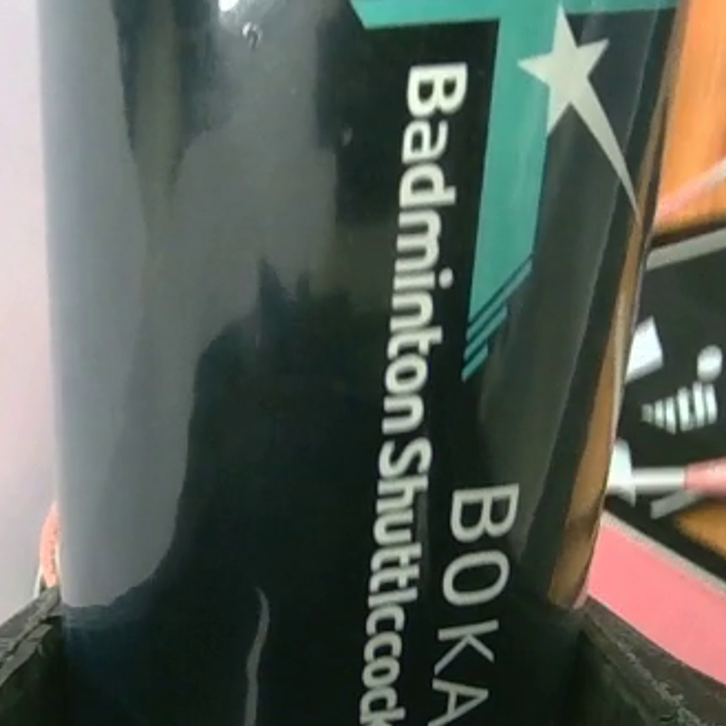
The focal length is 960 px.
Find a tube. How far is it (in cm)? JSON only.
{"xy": [351, 129], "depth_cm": 8.4}
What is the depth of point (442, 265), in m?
0.089
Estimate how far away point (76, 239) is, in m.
0.099
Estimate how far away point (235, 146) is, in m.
0.086
